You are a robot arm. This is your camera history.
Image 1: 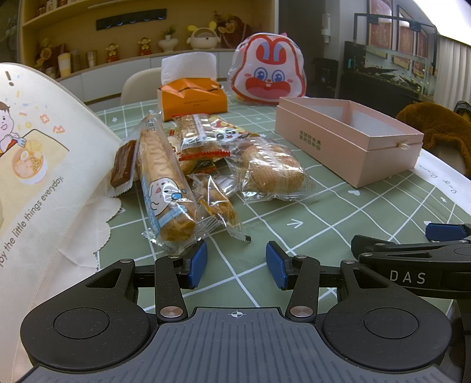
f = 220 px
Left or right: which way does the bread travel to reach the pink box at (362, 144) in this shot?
right
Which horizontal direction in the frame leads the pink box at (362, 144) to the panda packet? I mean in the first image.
left
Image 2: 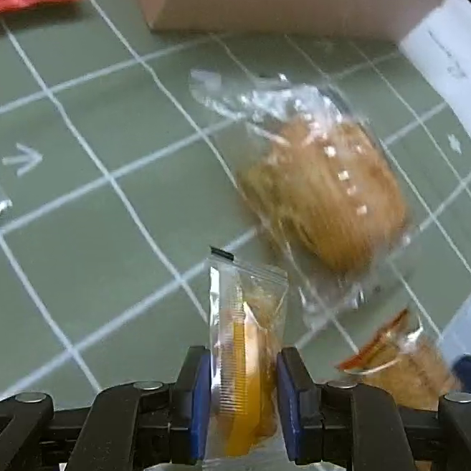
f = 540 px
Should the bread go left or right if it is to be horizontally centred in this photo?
left
